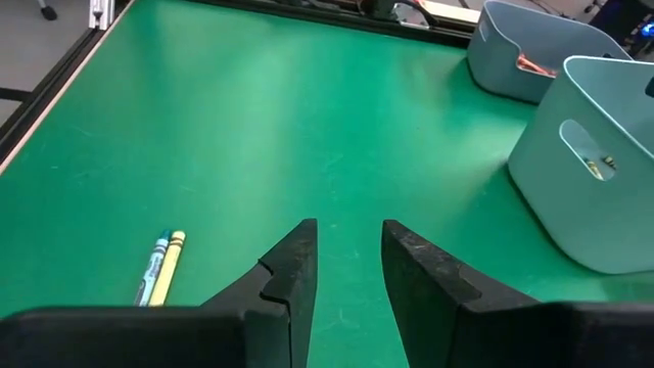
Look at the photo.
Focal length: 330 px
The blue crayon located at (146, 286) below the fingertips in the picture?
yes

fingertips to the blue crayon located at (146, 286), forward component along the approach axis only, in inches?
3.1 in

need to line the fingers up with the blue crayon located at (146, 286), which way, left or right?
left

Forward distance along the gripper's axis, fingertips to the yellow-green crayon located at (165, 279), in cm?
8.6 cm

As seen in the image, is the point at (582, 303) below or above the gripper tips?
below

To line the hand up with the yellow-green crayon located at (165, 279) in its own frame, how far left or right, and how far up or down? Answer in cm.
11.6 cm to the left, 8.1 cm down

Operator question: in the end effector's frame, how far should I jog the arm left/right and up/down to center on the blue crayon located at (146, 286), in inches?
4.9 in to the left, 3.2 in down

